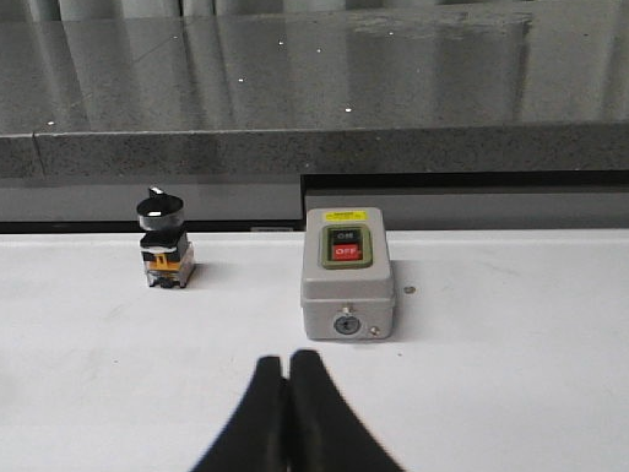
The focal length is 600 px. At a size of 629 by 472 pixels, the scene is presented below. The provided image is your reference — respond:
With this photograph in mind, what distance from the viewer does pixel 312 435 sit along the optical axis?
0.08 metres

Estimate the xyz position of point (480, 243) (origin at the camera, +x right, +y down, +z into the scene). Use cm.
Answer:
(13.5, 0.6, 50.3)

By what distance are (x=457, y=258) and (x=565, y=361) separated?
12.9 cm

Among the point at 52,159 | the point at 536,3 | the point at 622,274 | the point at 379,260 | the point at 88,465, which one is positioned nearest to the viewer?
the point at 88,465

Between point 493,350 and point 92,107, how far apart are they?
0.41 meters

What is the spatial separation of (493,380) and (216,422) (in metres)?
0.16

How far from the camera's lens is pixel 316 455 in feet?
0.26

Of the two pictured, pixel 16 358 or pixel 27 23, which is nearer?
pixel 16 358

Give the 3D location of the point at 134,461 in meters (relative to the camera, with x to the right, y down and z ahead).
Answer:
(-0.095, 0.119, 0.317)

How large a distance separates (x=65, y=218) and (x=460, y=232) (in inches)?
13.89

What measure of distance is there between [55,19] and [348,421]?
1189 mm

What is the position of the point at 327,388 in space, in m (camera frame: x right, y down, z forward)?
(0.002, 0.024, 0.097)

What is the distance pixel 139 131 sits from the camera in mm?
493

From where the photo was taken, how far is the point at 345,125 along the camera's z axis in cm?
48.5

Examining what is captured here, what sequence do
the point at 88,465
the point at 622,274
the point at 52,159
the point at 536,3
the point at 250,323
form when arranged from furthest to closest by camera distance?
the point at 536,3
the point at 52,159
the point at 622,274
the point at 250,323
the point at 88,465

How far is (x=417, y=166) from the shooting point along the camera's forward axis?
48.8cm

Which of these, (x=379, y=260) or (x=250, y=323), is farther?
(x=250, y=323)

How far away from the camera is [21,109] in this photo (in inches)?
22.07

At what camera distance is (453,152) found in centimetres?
48.1

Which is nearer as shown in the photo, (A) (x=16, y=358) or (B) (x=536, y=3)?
(A) (x=16, y=358)

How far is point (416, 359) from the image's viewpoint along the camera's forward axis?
1.247ft

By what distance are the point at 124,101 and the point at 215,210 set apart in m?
0.15

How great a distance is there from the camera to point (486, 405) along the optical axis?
346mm
